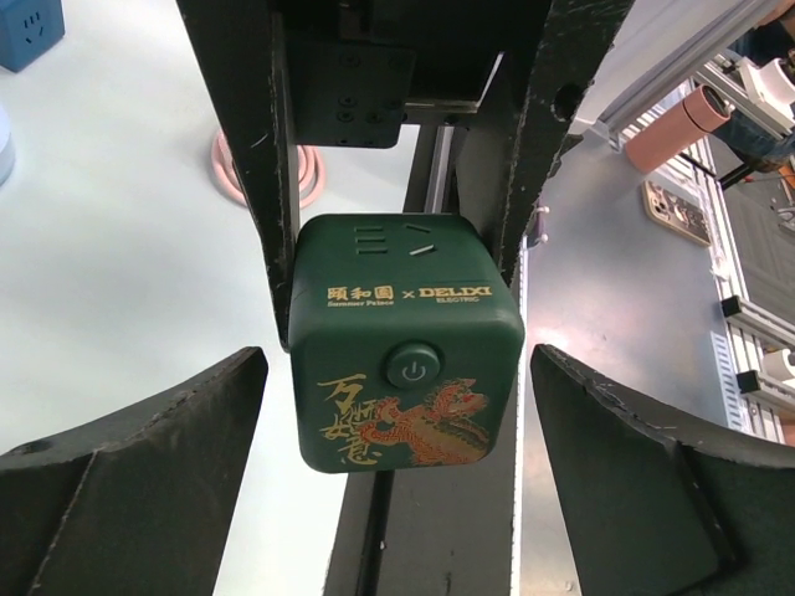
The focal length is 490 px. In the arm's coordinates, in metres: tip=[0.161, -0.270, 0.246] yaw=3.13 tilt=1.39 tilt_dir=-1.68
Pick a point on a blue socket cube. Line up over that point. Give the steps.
Blue socket cube: pixel (31, 24)
Spot straight below the gripper: (392, 351)
Error right in the picture ≈ -0.202 m
Error up in the picture ≈ 0.290 m
Picture right, in the arm's axes = (cos(yaw), sin(yaw)) = (cos(3.13), sin(3.13)) = (-1.000, 0.012)
Picture up, in the arm's axes = (-sin(yaw), cos(yaw)) = (-0.012, -1.000)
Move = error right · picture right + error up · picture up = -0.202 · (-1.000, 0.012) + 0.290 · (-0.012, -1.000) = (0.199, -0.292) m
New position = tip + move = (0.161, -0.270) + (0.199, -0.292) = (0.360, -0.562) m
Distance to move = √(0.199² + (-0.292)²) = 0.353 m
Lined up to begin with (within 0.02 m)? 0.353 ≥ 0.02, so no
